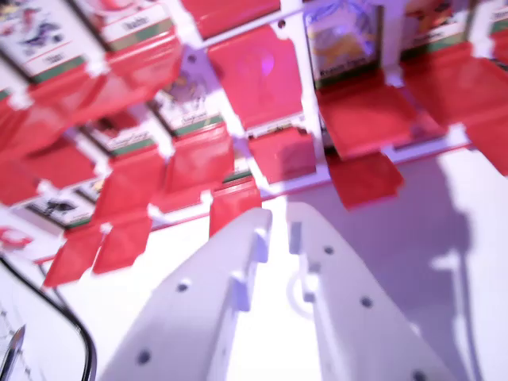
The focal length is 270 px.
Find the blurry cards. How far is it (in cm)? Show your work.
Pixel: (337, 40)
Endpoints: (309, 44), (377, 32)
Size in the image = sqrt((377 - 309)^2 + (44 - 32)^2) = 69 px
True size: about 2.3 cm
Distance = focal length * true size / size in the image = 270 * 2.3 / 69 = 9.0 cm
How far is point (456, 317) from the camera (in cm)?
15.9
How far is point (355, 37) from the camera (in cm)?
9.6
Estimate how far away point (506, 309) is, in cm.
15.4
